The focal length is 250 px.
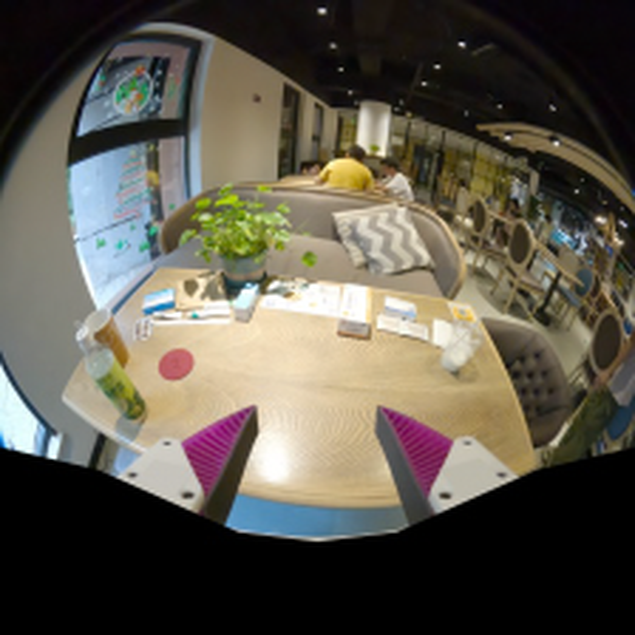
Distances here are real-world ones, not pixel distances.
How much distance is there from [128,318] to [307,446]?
612 millimetres

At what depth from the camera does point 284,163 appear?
143.07 inches

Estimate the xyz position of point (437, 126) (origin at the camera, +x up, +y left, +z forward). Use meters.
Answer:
(4.471, -2.798, 3.934)

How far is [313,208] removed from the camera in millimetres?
1517

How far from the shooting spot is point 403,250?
131.7 centimetres

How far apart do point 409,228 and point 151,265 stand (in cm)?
171.5

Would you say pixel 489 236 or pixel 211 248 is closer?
pixel 211 248

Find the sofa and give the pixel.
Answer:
(316,253)

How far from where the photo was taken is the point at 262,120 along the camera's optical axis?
220.5 cm

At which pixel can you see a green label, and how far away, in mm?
(111,369), 279 mm

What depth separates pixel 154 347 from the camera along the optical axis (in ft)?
1.659

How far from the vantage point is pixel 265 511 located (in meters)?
0.739

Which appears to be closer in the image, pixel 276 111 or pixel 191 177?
pixel 191 177

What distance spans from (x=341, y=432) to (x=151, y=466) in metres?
0.384

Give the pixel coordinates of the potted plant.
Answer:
(239, 228)

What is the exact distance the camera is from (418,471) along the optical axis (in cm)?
7.8

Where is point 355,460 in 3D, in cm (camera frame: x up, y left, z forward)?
(-24.3, -6.2, 36.2)

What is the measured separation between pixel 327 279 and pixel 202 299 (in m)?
0.696

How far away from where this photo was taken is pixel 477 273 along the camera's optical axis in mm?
2747

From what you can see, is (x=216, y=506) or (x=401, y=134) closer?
(x=216, y=506)
